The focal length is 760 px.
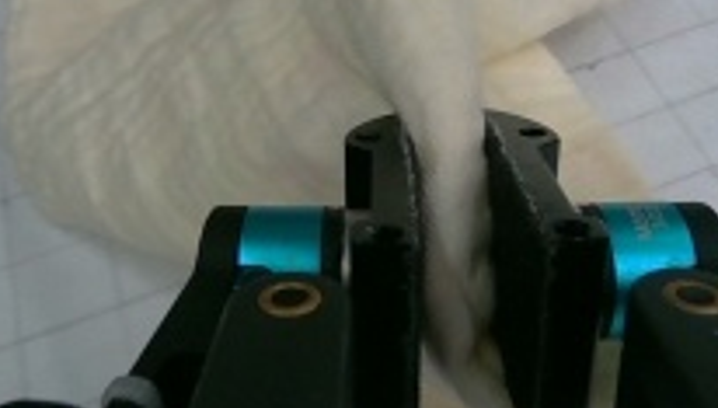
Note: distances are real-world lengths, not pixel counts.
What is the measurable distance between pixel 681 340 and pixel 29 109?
175 mm

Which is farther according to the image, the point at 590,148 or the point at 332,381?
the point at 590,148

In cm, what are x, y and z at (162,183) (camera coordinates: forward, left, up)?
(17.0, 4.4, 0.5)

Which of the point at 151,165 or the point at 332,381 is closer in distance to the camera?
the point at 332,381

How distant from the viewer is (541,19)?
185 millimetres

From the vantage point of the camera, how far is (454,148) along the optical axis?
0.362 feet

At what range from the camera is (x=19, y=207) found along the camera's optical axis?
19.1 centimetres

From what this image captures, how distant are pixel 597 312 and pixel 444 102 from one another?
47 millimetres

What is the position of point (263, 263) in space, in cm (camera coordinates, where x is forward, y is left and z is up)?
(8.2, 1.0, -0.6)

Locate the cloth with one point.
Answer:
(203,26)

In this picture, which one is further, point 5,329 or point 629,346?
point 5,329

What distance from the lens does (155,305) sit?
175mm

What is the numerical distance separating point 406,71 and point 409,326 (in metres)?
0.052

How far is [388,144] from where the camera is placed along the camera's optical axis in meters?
0.101

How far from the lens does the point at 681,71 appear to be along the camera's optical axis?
194 millimetres

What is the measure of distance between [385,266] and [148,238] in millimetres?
111

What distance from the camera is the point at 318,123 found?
0.501ft

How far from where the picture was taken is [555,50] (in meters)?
0.201
